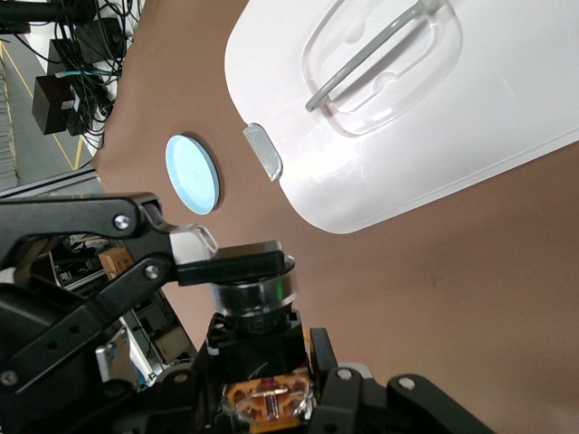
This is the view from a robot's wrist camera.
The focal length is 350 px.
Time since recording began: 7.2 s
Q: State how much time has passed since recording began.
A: 7.2 s
Q: please estimate depth for the surface at (564, 385)
Answer in mm. Format: JSON
A: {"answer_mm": 415}
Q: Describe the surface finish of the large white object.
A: Smooth and glossy
Q: Between the surface at (374, 173) and the surface at (54, 358), which is further from where the shot was taken? Format: JSON
A: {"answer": "surface at (374, 173)"}
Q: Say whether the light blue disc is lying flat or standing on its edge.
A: The light blue disc is lying flat.
Q: How far are the surface at (452, 297) and the spot at (270, 400) from each other? Answer in mm. Format: JSON
A: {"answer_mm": 409}
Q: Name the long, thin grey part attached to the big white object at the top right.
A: A handle
